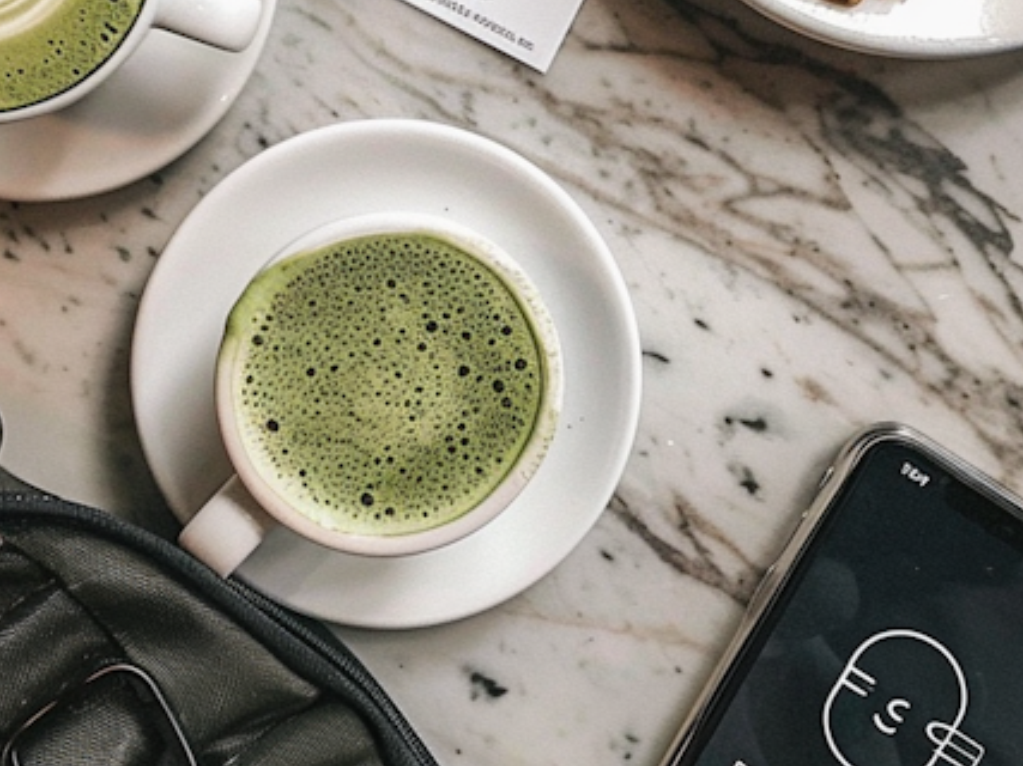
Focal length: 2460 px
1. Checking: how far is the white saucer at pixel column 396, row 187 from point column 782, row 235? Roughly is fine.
10 centimeters
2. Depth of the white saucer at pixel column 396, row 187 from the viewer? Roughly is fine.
60 centimeters
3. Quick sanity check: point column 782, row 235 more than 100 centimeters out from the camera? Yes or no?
no
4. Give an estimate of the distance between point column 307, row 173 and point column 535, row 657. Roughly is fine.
14 centimeters
